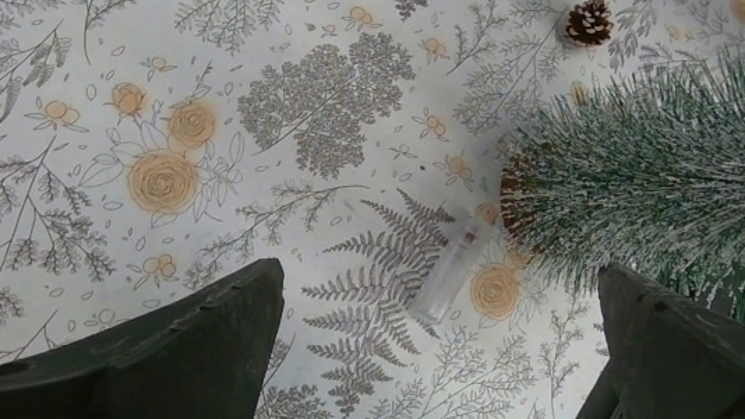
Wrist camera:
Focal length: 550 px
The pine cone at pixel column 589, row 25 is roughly 0.036 metres across.
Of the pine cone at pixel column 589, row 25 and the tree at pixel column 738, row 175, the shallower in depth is the tree.
